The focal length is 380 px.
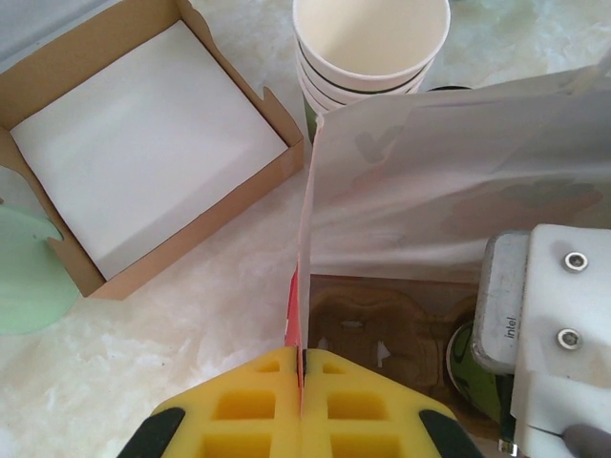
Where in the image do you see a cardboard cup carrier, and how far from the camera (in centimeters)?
[368, 329], 29.7 centimeters

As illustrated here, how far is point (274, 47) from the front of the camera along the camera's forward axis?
38.5 cm

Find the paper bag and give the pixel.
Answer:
[431, 192]

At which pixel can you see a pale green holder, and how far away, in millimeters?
(24,278), 267 millimeters

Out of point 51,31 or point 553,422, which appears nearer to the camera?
point 553,422

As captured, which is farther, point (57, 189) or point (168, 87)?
point (168, 87)

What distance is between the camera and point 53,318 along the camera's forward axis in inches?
12.53

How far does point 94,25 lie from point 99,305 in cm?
24.9

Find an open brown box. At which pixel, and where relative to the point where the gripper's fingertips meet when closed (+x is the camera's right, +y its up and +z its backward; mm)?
(224, 215), offset (-64, 49, -225)

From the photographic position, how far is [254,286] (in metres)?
0.33

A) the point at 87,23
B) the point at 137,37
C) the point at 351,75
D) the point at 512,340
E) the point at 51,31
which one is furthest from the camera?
the point at 51,31

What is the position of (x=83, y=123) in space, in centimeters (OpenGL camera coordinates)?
(-20.6, 10.4, -35.6)

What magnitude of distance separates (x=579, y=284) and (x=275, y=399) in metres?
0.08

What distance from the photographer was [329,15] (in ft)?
0.79

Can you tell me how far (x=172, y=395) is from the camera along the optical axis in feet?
1.02

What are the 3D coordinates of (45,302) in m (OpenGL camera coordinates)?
(-0.203, -0.056, -0.296)

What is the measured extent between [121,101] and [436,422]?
0.39 m

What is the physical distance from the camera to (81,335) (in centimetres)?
32.2

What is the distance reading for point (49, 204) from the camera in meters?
0.33

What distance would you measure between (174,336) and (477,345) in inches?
10.85

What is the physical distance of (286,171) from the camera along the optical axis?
330 millimetres
